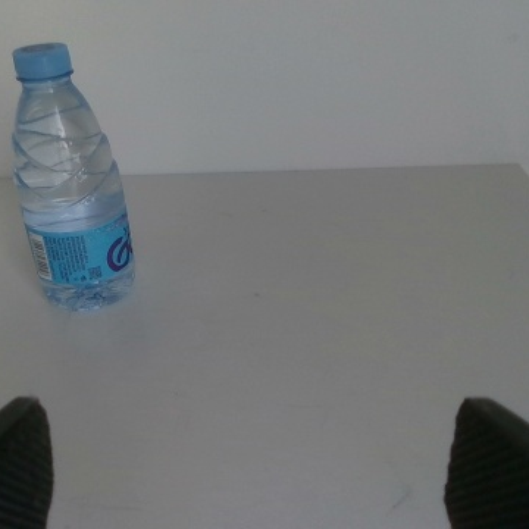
side offset from the fingertips to the bottle - left 4 inches
forward reach from the jaw tips to the bottle - 11 inches
EE-frame delta to the blue cap - left 4 inches, up 2 inches, forward 11 inches
